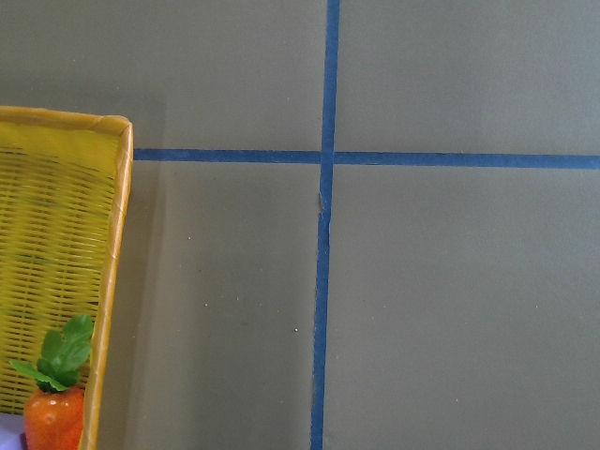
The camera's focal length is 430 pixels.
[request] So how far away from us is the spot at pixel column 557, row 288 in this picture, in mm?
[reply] approx. 333 mm
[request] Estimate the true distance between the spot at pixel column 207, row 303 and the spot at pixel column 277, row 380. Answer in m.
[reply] approx. 0.085 m
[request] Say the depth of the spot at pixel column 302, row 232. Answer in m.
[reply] approx. 0.354 m
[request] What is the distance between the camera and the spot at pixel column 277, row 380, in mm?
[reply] approx. 357 mm
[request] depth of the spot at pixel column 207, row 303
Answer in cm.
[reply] approx. 36.2 cm
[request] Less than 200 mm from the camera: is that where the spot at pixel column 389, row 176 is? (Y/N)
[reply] N
